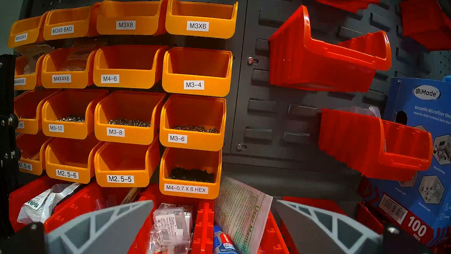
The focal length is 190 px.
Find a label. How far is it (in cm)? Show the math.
Location: (192, 26)
Opposite edges: (186, 25), (209, 26)
Size in the image = √((209 − 186)² + (26 − 25)²) = 23 px
Real size ≈ 2.9 cm
Distance from the camera = focal length × real size / size in the image = 190 × 2.9 / 23 = 24.0 cm
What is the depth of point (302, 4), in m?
0.283
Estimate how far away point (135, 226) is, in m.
0.092
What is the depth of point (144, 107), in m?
0.321
